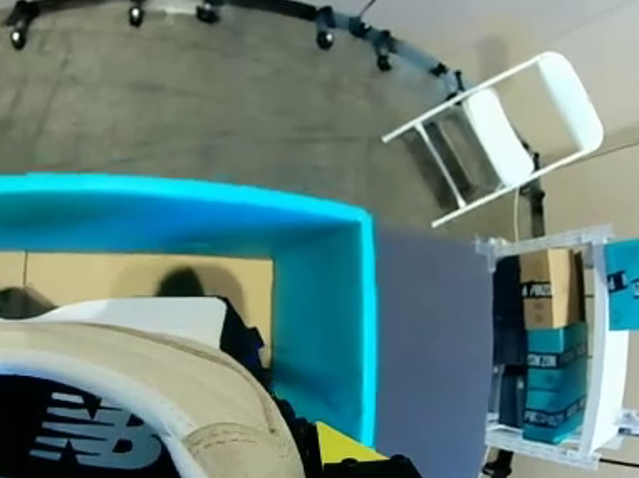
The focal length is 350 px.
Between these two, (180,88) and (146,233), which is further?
(180,88)

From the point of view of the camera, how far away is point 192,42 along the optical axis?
116.5 centimetres

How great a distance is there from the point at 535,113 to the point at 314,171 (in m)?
1.484

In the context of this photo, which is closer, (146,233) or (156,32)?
(146,233)

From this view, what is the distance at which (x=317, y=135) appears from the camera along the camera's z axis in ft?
4.317

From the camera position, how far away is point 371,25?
1518mm

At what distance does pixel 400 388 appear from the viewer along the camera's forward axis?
34.9cm

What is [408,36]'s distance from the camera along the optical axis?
1.570 m

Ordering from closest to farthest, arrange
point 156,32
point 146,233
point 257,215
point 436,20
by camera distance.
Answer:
point 257,215, point 146,233, point 156,32, point 436,20

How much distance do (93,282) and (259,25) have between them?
4.814 feet

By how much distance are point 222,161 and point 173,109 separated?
260 millimetres

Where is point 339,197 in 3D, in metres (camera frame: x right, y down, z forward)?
(0.074, -0.155, 1.295)

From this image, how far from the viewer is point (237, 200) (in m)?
0.158

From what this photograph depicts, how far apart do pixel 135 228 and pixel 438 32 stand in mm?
1842

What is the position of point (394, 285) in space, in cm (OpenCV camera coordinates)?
(8.2, 4.9, 37.4)

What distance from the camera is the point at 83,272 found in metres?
0.227

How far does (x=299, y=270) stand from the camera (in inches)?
9.93

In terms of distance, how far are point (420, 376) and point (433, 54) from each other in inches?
72.58

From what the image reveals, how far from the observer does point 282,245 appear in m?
0.249

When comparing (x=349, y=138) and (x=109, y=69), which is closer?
(x=109, y=69)

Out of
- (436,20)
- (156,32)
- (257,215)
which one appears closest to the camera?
(257,215)

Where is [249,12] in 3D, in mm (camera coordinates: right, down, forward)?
(-284, -1029, 1326)

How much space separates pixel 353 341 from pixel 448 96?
1.992 meters
